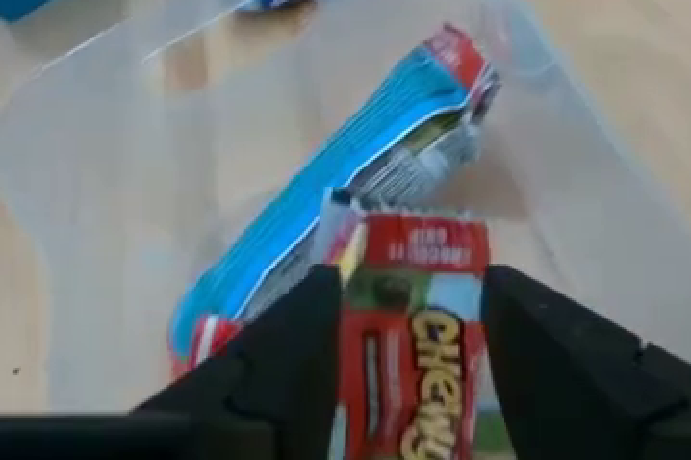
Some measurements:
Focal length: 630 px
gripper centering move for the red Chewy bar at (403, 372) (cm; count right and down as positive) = (0, 1)
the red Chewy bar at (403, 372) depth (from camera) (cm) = 11
